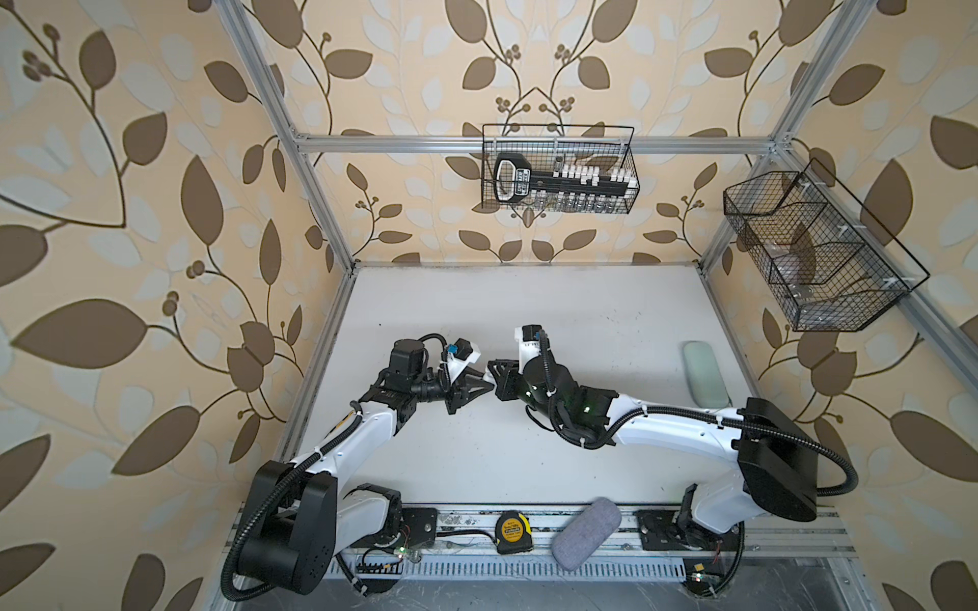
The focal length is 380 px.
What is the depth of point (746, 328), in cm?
107.3
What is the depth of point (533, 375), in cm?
59.6
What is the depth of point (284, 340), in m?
0.937
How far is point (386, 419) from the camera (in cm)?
59.9
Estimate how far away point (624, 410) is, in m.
0.559
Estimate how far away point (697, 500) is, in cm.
64.1
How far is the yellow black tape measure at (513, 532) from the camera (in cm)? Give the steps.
Endpoints: (494, 532), (532, 532)
Physical size ≈ 7.3 cm
Size in the image = 532 - 494 = 38 px
Depth = focal length · physical size / size in the image = 380 · 7.3 / 38 = 73.0 cm
